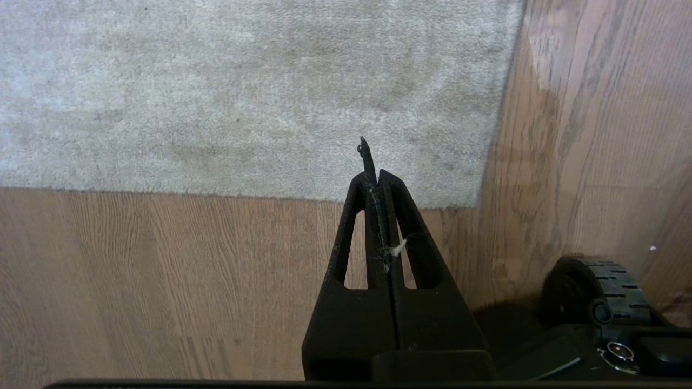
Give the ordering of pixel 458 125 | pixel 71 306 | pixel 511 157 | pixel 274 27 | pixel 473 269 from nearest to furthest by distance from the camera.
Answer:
pixel 274 27 < pixel 458 125 < pixel 511 157 < pixel 473 269 < pixel 71 306

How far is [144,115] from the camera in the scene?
1.530 ft

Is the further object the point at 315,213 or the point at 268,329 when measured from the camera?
the point at 268,329

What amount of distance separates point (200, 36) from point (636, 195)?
0.629m

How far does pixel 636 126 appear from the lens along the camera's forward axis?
0.461m

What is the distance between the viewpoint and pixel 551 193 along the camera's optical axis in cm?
50.3

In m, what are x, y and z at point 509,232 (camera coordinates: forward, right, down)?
(0.531, 0.247, 0.048)

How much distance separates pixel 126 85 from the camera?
0.451 m

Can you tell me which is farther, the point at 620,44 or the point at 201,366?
the point at 201,366

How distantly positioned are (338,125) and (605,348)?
15.37 inches

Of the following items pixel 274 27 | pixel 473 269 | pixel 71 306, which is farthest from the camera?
pixel 71 306

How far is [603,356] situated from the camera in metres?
0.350

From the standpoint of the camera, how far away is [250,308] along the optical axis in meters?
0.604

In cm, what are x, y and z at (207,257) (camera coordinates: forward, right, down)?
(56.5, -22.4, 9.2)

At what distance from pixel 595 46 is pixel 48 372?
106.3 cm

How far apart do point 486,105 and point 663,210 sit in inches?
12.66

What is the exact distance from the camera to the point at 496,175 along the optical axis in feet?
1.626

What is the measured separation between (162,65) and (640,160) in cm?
64.9

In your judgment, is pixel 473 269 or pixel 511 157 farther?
pixel 473 269

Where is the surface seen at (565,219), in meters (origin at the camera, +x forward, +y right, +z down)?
(0.519, 0.325, 0.028)

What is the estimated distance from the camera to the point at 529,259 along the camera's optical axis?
54.9 cm

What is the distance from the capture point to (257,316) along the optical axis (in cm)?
61.1

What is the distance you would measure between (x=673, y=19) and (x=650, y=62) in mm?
48
